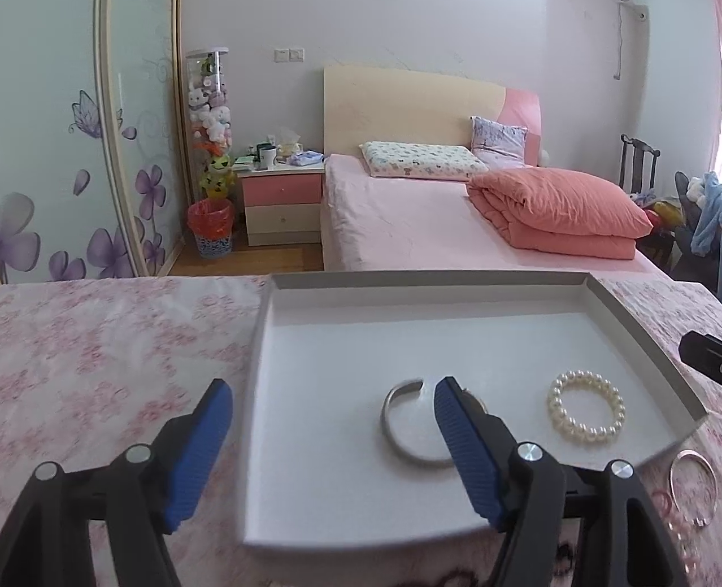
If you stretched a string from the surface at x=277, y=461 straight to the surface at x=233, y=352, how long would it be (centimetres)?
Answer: about 9.9 centimetres
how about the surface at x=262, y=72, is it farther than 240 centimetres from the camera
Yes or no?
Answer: no
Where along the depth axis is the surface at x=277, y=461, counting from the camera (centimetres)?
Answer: about 17.0 centimetres
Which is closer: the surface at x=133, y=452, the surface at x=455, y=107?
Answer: the surface at x=133, y=452
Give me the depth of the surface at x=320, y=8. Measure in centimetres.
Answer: about 150.6 centimetres
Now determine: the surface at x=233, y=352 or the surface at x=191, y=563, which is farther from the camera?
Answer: the surface at x=233, y=352
